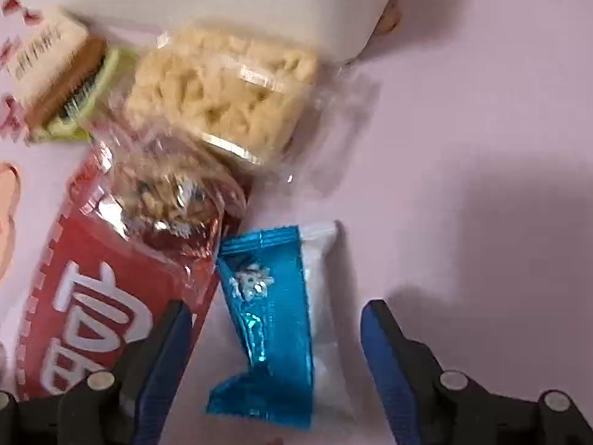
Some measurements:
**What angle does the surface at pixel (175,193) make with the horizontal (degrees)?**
24°

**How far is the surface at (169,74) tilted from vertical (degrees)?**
85°

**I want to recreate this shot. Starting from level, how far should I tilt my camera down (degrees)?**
71°

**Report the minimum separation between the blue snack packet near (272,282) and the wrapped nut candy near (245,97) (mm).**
24 millimetres

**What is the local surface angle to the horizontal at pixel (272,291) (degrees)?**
8°

